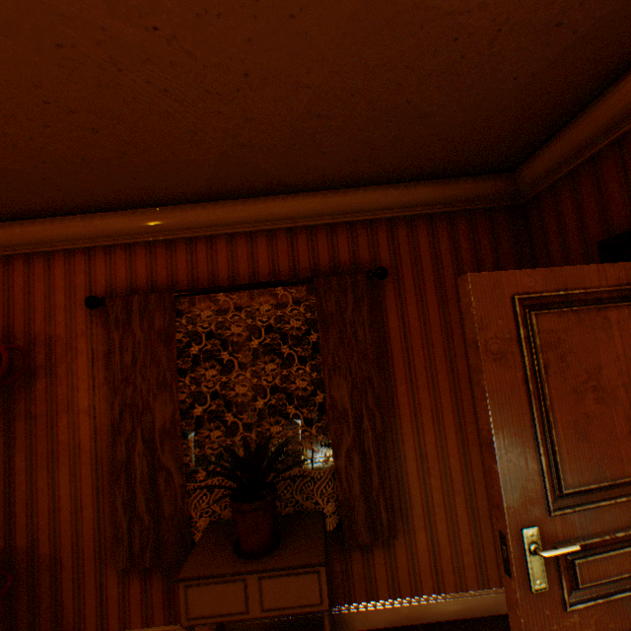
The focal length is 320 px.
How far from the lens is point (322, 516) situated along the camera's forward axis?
2135 mm

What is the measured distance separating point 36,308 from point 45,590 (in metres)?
2.05

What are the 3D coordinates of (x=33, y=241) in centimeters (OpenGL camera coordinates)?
(-221, 58, -246)

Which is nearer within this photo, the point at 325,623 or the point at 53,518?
the point at 325,623

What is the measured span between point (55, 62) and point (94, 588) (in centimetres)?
317

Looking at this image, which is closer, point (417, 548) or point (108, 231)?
point (417, 548)

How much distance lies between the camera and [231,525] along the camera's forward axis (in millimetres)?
2123

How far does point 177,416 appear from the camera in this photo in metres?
2.26

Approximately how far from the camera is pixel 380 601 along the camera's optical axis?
7.39 ft

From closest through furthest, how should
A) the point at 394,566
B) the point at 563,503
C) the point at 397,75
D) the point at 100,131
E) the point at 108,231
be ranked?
the point at 563,503
the point at 397,75
the point at 100,131
the point at 394,566
the point at 108,231

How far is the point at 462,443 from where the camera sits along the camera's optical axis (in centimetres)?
236

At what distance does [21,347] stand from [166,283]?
41.5 inches

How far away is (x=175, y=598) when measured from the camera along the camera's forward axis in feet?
7.39

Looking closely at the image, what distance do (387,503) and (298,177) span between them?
2389 millimetres

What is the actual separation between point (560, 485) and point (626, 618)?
60 centimetres

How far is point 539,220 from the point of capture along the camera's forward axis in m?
2.38

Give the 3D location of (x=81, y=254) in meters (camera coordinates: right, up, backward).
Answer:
(-1.86, 0.48, -2.51)

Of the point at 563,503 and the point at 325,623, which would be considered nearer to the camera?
the point at 563,503

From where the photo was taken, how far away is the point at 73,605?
225 centimetres

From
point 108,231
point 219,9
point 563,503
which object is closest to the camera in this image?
point 219,9

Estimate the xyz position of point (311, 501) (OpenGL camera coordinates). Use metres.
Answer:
(-0.18, -7.39, -12.54)

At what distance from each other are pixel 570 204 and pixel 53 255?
12.5 feet

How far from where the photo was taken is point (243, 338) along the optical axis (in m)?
2.51
